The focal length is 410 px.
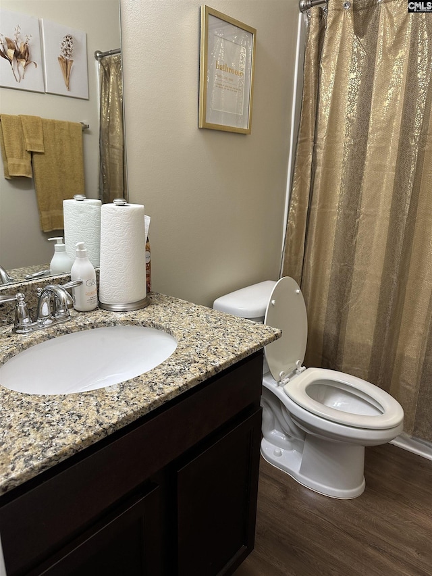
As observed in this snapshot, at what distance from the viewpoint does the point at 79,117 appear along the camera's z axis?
1200 millimetres

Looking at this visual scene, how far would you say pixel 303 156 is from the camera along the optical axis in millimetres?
2020

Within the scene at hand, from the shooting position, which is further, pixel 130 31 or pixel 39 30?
pixel 130 31

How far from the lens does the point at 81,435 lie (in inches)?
26.6

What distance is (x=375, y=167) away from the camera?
1825mm

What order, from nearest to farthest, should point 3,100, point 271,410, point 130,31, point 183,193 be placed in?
1. point 3,100
2. point 130,31
3. point 183,193
4. point 271,410

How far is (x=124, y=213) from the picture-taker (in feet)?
3.86

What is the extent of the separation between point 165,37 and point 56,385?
1.16 metres

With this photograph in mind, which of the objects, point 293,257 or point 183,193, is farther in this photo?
point 293,257

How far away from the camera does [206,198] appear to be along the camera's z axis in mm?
1693

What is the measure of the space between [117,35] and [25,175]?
0.53 metres

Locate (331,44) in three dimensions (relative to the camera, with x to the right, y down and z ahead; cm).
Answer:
(51, -108, 182)

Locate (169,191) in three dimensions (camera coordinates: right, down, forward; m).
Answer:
(-0.17, -0.36, 1.53)

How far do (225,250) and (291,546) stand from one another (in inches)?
46.8

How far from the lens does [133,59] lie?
4.31 feet

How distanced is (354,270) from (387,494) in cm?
98

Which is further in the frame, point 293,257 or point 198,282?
point 293,257

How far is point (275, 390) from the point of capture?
1.76 meters

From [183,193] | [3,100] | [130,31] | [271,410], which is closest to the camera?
[3,100]

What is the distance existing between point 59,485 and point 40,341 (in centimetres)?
46

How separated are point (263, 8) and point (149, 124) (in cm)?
82

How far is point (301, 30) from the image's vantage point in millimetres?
1952

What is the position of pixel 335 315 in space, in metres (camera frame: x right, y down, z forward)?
(0.60, 0.14, 2.06)
